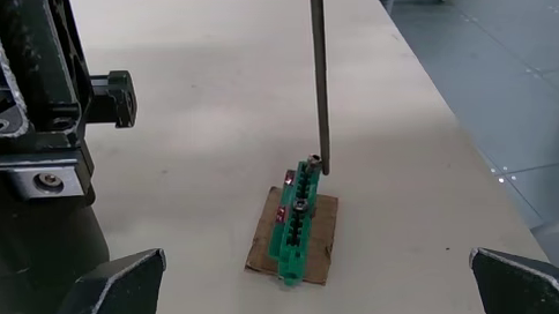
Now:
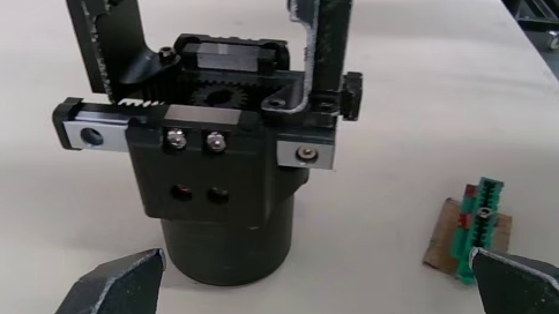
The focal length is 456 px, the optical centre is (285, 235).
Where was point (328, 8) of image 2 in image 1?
[15, 6]
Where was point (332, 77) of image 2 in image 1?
[56, 87]
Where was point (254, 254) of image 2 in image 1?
[46, 292]
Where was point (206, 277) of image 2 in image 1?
out of view
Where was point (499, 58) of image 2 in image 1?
[348, 23]
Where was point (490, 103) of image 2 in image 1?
[335, 74]
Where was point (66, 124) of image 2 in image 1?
out of view
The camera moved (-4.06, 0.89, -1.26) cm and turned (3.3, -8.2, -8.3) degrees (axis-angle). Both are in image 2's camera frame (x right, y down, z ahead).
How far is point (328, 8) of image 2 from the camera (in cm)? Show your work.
Match in image 1: (15, 6)
Lens distortion: too large to triangulate
Estimated depth ≈ 10.0 cm
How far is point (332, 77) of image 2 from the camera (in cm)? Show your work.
Match in image 1: (56, 87)
Lens distortion: small
Corrected for the turn = (56, 87) rotated by (-3.3, 8.2, 8.3) degrees = (155, 98)
Disparity in x = 155 - 332 = -177 px
Pixels from centre = 155 - 285 = -130 px
Depth = (focal length * move right - pixels from centre * move ahead) / disparity = (456 * (-4.06) - (-130) * (-1.26)) / (-177) = (-1851.36 - 163.8) / (-177) = -2015.16 / (-177) = 11.4 cm
